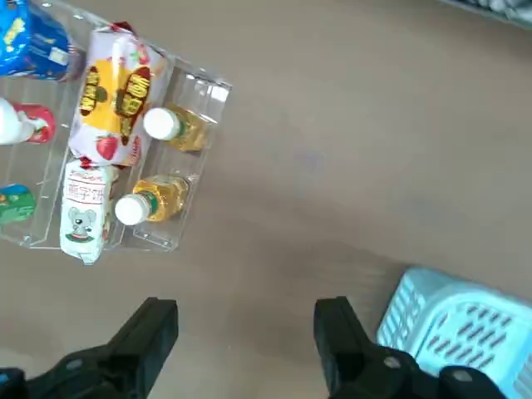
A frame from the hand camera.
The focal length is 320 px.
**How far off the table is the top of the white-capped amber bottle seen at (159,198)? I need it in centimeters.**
16.3 centimetres

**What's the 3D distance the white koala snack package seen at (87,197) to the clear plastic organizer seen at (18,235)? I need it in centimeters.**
11.5 centimetres

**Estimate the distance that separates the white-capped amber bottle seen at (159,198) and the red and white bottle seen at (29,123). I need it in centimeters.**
17.9 centimetres

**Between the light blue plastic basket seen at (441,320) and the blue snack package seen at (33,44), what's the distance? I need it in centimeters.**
72.9 centimetres

